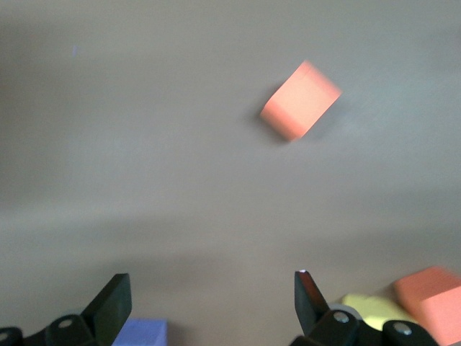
If one person said the purple block seen at (x=138, y=331) is left of the orange block seen at (x=307, y=94) and another said the orange block seen at (x=307, y=94) is left of the purple block seen at (x=138, y=331), which claim would be right, the first claim or the second claim?
A) the first claim B) the second claim
A
If the gripper shifted slightly left, as seen from its camera, would its distance to the orange block seen at (x=307, y=94) become smaller or larger?
A) larger B) smaller
A
